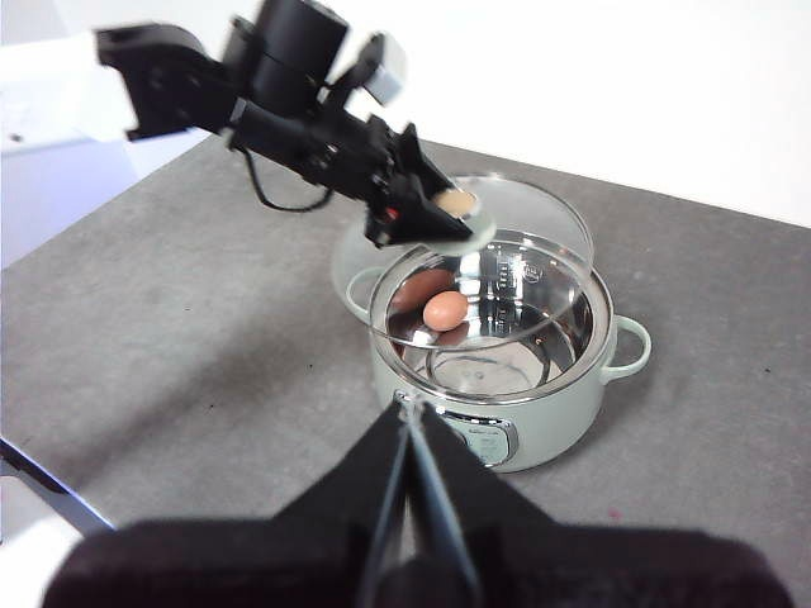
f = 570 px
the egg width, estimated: 2.1 in
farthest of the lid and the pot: the lid
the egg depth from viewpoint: 24.8 in
